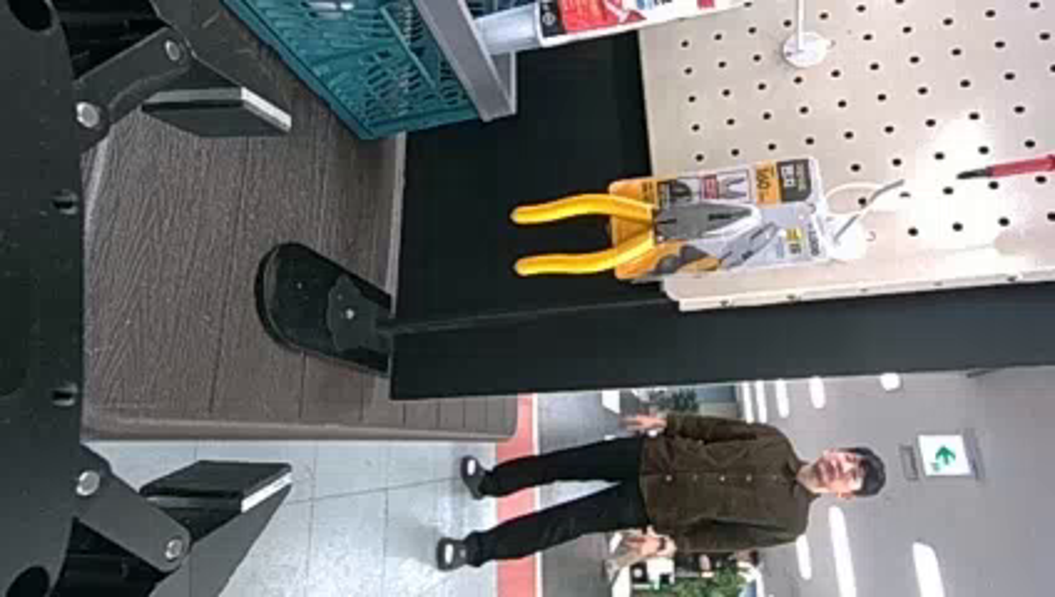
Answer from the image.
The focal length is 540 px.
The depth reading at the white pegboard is 42.2 cm.
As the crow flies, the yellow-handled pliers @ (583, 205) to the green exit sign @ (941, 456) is 360.6 cm.
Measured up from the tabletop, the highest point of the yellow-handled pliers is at 24.2 cm.
